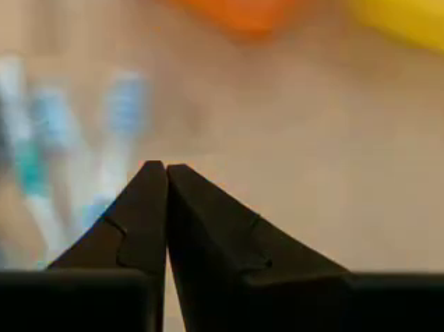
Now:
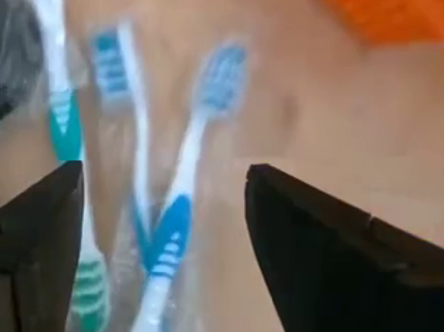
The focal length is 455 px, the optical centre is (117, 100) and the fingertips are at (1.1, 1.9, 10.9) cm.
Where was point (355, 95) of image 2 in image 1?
[246, 87]
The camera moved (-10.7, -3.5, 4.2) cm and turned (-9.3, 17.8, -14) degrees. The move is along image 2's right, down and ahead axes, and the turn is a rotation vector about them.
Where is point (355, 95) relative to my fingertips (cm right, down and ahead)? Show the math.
Match in image 1: (246, 87)
Lens distortion: small
Without the rotation = (246, 87) rotated by (9.3, -17.8, 14) degrees = (111, 28)
Parallax in x = 111 - 355 = -244 px
Pixels from centre = 111 - 117 = -6 px
Depth = (focal length × move right - pixels from centre × move ahead) / parallax = (455 × (-10.7) - (-6) × 4.2) / (-244) = (-4868.5 - (-25.2)) / (-244) = -4843.3 / (-244) = 19.8 cm
Right of the camera = (x - centre x) × depth / focal length = (355 - 117) × 19.8 / 455 = 10.4 cm
Down from the camera = (y - centre y) × depth / focal length = (95 - 100) × 19.8 / 455 = -0.2 cm
From the fingertips = (right, down, depth) - fingertips = (10.4, -0.2, 19.8) - (1.1, 1.9, 10.9) = (9.3, -2.1, 8.9) cm
If I closed now, would that point be between the fingertips? no
